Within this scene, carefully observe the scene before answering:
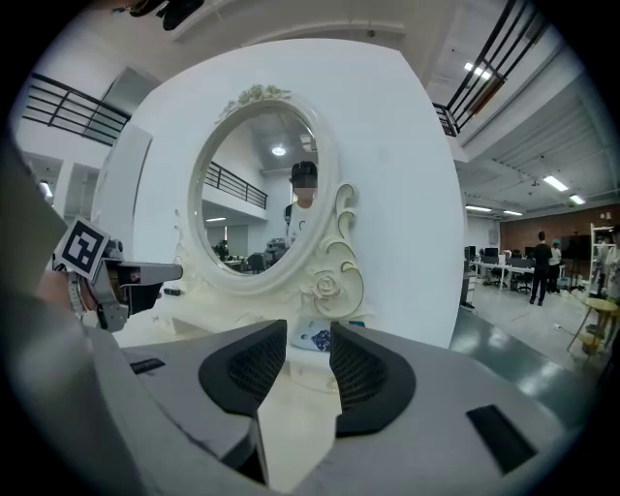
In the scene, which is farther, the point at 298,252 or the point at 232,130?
the point at 232,130

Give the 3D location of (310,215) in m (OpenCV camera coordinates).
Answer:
(0.001, -0.070, 0.317)

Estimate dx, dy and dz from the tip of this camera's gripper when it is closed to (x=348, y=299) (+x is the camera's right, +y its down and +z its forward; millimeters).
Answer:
(91, 63, 198)

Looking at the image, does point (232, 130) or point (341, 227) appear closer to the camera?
point (341, 227)

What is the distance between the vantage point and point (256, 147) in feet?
1.302

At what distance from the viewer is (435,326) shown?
0.993 ft

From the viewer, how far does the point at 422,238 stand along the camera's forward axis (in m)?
0.312

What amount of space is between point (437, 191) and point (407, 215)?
0.126 metres

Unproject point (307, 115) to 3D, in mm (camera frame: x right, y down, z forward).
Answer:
(-7, -350, 311)

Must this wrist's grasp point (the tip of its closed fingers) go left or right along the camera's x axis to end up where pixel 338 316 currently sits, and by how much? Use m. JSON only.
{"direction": "right", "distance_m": 0.071}

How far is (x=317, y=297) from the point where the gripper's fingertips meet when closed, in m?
0.216

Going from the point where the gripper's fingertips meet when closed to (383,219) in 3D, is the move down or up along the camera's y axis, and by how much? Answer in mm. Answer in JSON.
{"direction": "up", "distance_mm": 119}

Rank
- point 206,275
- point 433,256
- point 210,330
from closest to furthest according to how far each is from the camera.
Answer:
point 210,330, point 433,256, point 206,275

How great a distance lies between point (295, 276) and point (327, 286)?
0.255 ft

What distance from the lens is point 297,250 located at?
319 mm

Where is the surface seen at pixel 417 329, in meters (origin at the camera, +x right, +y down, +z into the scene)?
(0.289, 0.224, 0.311)

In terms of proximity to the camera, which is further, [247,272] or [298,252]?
[247,272]

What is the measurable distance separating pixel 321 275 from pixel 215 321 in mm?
278

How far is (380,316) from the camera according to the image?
32.9cm

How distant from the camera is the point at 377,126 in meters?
0.324

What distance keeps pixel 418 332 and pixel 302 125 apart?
666mm

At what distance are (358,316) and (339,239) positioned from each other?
0.177 m

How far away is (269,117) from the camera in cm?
38.3

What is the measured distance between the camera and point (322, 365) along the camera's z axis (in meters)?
0.190

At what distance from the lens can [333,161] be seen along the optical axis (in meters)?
0.299

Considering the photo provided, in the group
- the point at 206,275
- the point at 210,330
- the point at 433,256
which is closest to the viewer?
the point at 210,330

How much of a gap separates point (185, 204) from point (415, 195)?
704 mm
